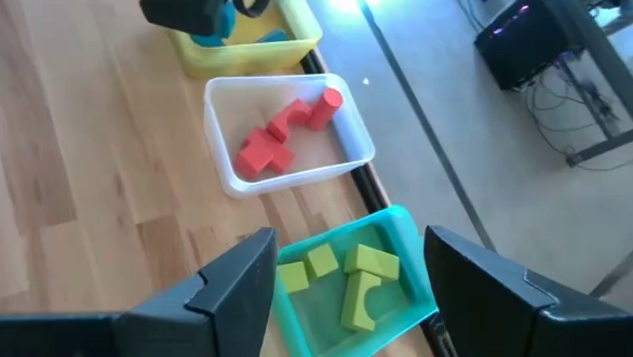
the surface at 286,347–the surface at 25,8 distance (feet) ... 1.5
depth reading for the surface at 25,8 (feet) ... 1.3
sensor-to-surface at 419,123 distance (feet) ... 6.6
the surface at 85,154 depth (from camera) (feet) ... 1.2
the surface at 502,86 depth from viewpoint (feet) ... 8.5
front-most of the surface at 286,347, the surface at 587,12 ... surface at 286,347
